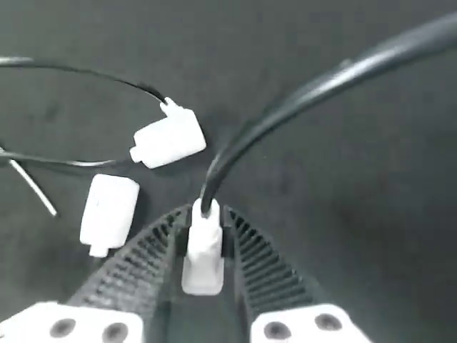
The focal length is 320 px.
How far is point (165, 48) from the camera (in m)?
0.30
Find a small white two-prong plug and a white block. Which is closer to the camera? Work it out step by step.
Small white two-prong plug: pixel (205, 251), depth ≈ 11.7 cm
White block: pixel (109, 204), depth ≈ 23.3 cm
Comparison: 11.7 < 23.3
Answer: small white two-prong plug
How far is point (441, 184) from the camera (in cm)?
22.9
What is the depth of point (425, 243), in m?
0.22
